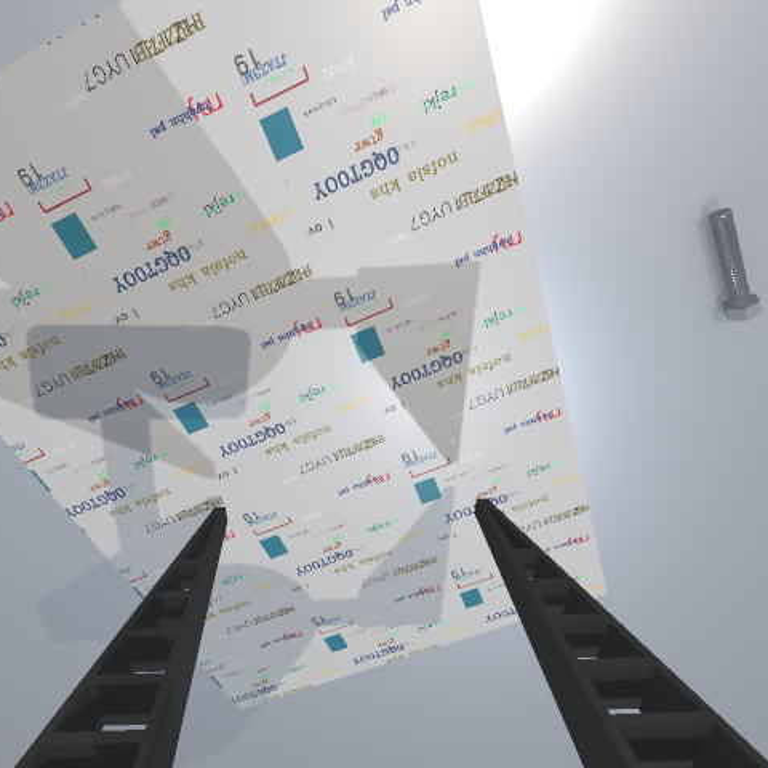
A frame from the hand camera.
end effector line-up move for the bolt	right: 130 mm, up: 89 mm
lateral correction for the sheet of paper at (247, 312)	left
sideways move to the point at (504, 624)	right: 85 mm
